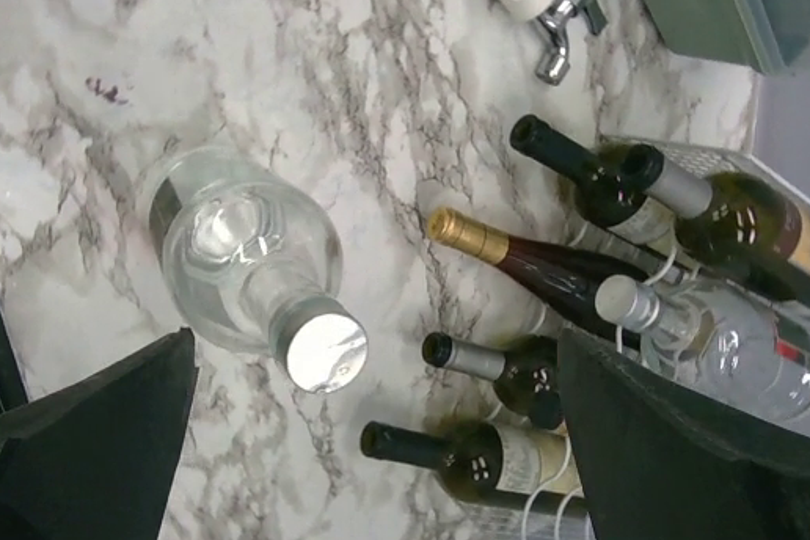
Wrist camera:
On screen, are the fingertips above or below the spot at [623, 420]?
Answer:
In the image, the fingertips are above the spot at [623, 420].
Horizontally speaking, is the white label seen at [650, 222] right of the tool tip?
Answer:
Yes
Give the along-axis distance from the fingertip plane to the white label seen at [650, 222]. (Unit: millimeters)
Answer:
277mm more.
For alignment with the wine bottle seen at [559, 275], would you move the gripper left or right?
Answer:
Confirmed: right.
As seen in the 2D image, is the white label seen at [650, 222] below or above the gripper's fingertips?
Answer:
In the 2D image, the white label seen at [650, 222] is above the gripper's fingertips.
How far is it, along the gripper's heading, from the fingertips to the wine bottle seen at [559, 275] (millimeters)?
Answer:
Estimated 248mm.
